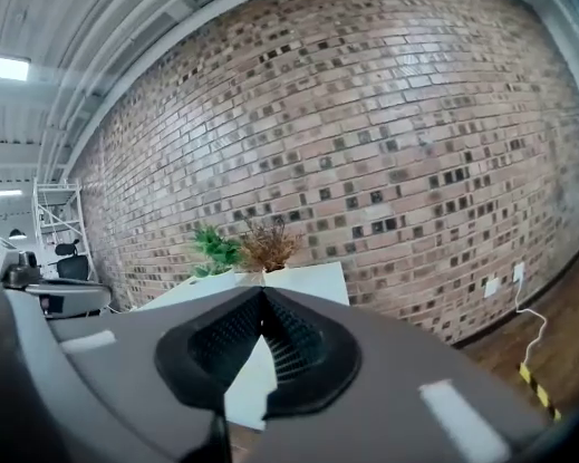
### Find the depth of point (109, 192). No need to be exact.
approximately 96 centimeters

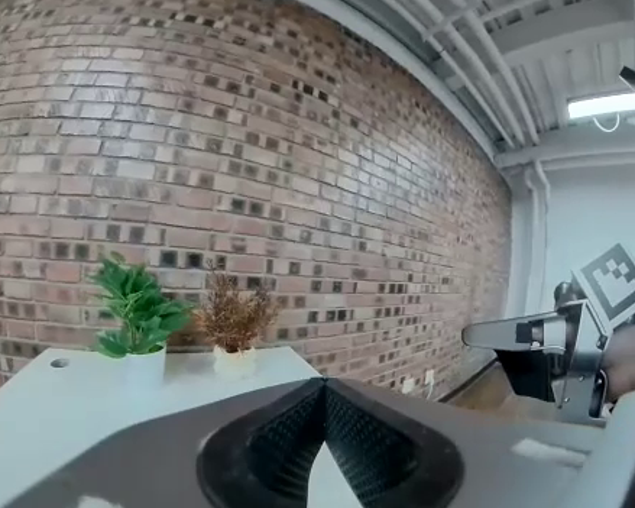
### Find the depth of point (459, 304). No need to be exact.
approximately 145 centimeters

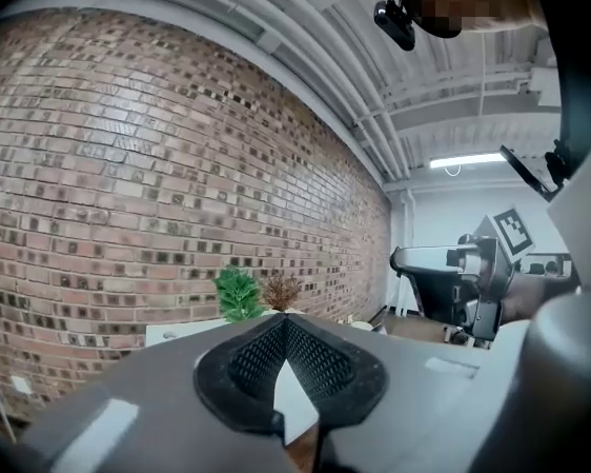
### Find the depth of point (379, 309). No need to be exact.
approximately 275 centimeters

